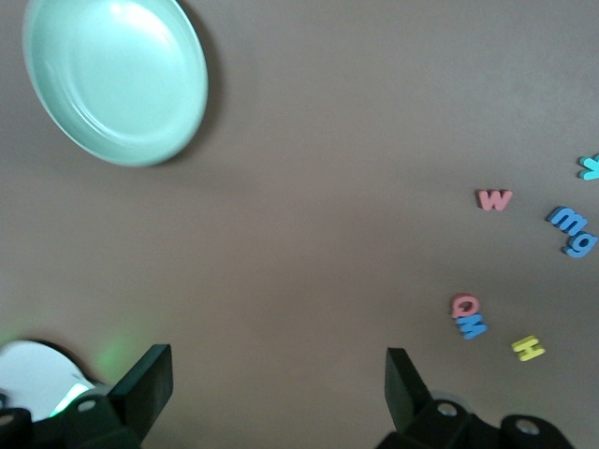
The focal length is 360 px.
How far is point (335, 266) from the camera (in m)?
0.48
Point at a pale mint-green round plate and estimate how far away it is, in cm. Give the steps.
Pixel: (117, 65)
Edge pixels: (32, 83), (207, 83)
Apparent span = 207 - 32 = 175 px
Physical span: about 19.7 cm
Distance = focal length * physical span / apparent span = 360 * 19.7 / 175 = 40.5 cm
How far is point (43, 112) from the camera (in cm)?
43.6
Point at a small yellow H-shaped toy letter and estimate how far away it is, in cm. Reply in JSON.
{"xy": [527, 348], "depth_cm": 50.0}
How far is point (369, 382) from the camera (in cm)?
55.5
